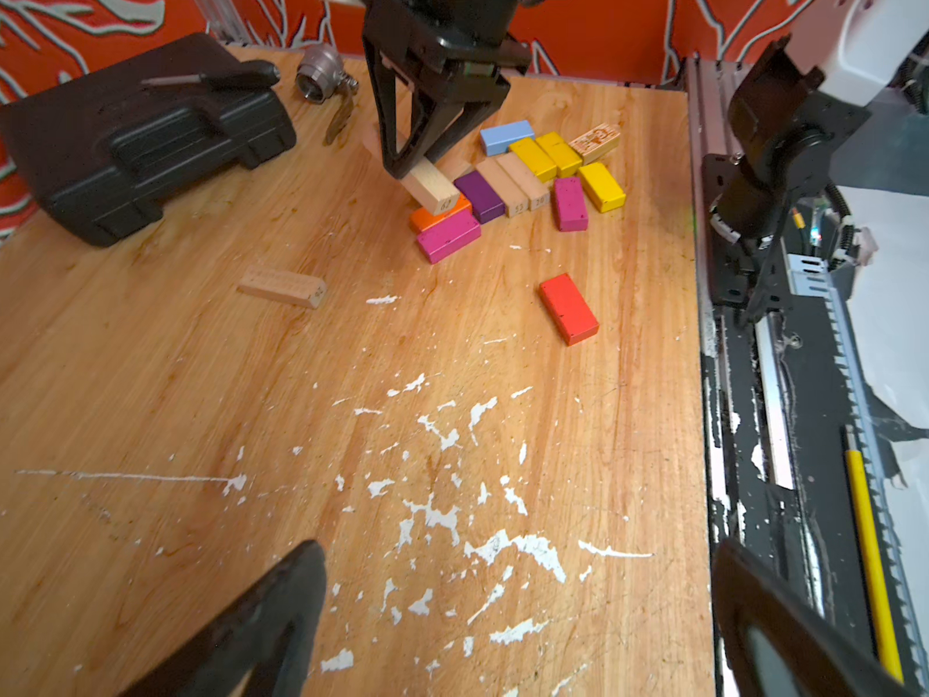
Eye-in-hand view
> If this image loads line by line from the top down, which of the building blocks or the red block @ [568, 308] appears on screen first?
The building blocks.
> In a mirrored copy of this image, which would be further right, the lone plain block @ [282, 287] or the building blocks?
The lone plain block.
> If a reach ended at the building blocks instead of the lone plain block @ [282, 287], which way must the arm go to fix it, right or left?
Left.
